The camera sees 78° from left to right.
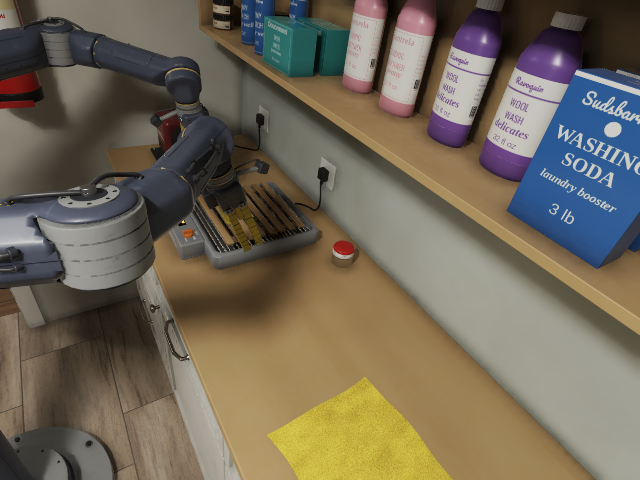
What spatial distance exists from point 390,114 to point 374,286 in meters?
0.47

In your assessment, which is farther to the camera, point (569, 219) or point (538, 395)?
point (538, 395)

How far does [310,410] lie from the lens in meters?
0.78

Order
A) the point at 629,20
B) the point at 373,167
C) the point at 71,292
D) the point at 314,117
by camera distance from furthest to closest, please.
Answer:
1. the point at 71,292
2. the point at 314,117
3. the point at 373,167
4. the point at 629,20

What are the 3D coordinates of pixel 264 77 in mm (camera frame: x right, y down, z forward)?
(-214, -626, 1511)

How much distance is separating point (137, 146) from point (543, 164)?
4.864ft

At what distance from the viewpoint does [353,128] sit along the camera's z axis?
770 mm

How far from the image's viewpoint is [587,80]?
0.45m

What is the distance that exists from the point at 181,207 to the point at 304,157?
3.028ft

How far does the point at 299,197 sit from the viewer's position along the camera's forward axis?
141.3cm

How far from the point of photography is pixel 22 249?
1.270ft

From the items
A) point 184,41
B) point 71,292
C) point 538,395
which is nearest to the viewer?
point 538,395

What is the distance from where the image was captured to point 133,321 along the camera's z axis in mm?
1933

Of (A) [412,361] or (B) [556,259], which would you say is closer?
(B) [556,259]

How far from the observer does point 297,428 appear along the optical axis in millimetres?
745

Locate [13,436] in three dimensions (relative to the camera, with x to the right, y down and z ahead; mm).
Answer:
(-1104, 708, 1414)

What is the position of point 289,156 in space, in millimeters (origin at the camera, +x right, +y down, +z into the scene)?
(-116, -317, 1489)

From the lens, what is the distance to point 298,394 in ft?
2.63

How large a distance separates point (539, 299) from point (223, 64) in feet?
4.75

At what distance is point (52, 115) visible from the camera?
1400 mm

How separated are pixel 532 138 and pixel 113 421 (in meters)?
1.71

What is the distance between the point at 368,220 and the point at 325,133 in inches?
12.57

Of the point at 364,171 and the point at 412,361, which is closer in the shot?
the point at 412,361
